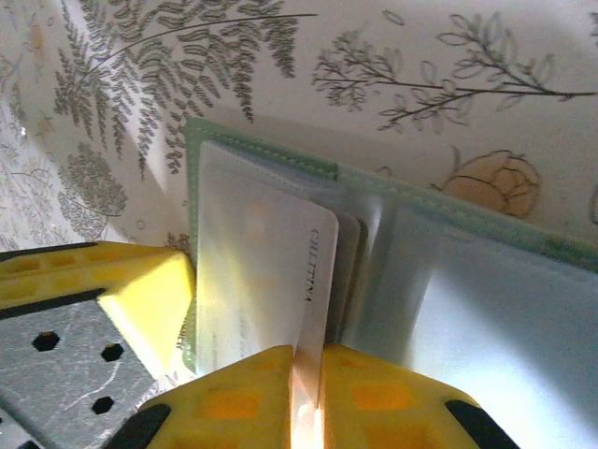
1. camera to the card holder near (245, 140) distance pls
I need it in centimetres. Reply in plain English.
Along the camera's viewing axis, the card holder near (245, 140) is 11.4 centimetres out.
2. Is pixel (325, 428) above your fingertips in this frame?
No.
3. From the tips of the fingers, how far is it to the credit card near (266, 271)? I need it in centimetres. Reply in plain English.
The Euclidean distance from the gripper fingertips to the credit card near (266, 271) is 2.6 centimetres.
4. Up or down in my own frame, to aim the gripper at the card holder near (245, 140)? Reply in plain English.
To aim directly at the card holder near (245, 140), the end effector must shift, in its own frame, up.
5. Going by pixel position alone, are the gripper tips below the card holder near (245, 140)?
Yes.
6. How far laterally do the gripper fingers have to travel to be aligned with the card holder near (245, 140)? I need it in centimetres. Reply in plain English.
Measured left/right from the fingertips, the card holder near (245, 140) sits 1.9 centimetres to the left.
